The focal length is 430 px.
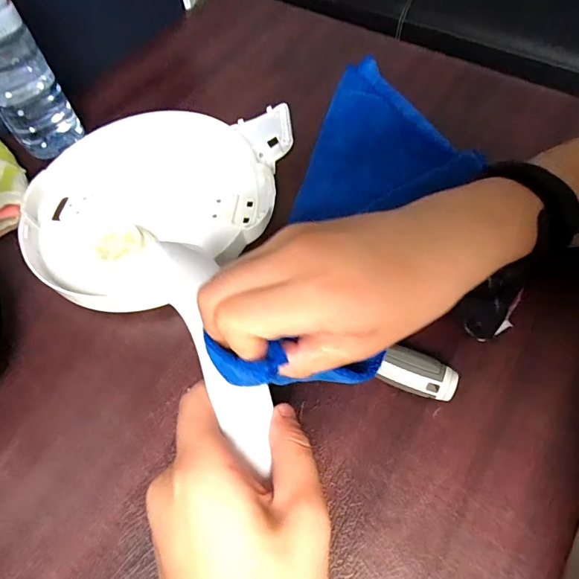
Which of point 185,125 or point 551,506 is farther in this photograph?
point 185,125

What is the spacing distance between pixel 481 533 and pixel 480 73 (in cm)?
43.8

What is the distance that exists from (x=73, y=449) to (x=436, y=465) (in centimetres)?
24.5

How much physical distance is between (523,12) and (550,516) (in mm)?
1418

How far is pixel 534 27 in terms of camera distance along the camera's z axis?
126.0cm

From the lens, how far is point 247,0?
0.575 m

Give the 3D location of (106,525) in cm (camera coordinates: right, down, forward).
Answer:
(-11.5, 14.9, 27.0)

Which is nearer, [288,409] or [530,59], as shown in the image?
[288,409]

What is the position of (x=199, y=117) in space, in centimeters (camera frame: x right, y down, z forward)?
(-8.6, -16.3, 40.9)

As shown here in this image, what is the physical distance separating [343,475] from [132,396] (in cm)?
15.9

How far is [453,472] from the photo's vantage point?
0.908 ft

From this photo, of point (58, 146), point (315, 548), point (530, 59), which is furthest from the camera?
point (530, 59)

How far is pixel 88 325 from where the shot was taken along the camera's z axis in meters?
0.339

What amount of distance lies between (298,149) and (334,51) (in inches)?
6.69

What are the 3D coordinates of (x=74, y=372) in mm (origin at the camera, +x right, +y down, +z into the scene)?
(-163, 63, 324)

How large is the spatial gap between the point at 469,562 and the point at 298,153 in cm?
34.7

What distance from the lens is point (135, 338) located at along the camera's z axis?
332 mm

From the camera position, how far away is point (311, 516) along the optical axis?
169mm

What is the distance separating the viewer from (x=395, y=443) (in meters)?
0.287

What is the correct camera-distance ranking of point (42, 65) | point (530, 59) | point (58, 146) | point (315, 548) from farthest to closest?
point (530, 59)
point (58, 146)
point (42, 65)
point (315, 548)

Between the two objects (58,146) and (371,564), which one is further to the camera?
(58,146)

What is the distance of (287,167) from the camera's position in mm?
410

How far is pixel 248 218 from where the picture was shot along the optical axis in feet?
1.211
